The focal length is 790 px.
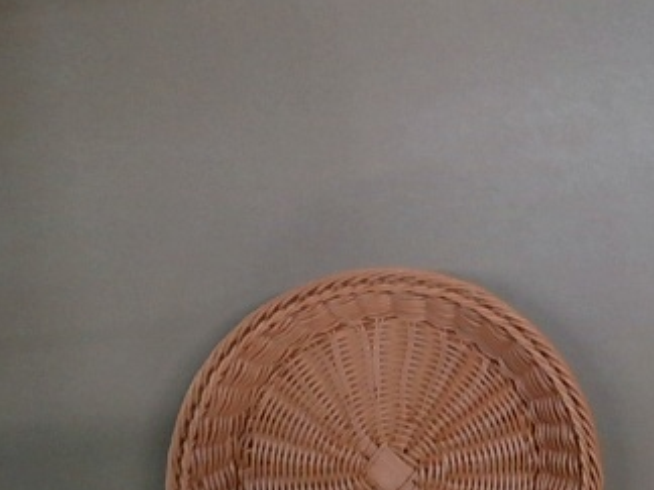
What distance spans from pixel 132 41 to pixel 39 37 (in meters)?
0.066

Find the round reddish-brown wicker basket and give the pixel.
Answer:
(384,478)

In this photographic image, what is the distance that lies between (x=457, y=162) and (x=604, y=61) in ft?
0.441

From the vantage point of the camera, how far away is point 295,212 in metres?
0.586

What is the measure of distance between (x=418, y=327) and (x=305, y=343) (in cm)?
8.2

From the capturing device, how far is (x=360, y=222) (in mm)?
581

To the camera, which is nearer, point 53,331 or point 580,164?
point 580,164

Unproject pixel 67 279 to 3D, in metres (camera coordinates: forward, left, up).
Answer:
(0.602, 0.186, -0.025)

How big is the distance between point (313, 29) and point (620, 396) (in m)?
0.357

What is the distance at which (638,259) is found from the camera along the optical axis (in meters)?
0.562

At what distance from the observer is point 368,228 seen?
581mm

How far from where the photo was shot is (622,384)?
56.3 cm

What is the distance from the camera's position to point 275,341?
1.824ft

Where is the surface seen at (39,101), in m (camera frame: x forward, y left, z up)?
(0.604, 0.205, 0.103)

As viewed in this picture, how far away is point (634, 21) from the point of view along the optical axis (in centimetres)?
56.3

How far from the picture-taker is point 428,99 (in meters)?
0.577
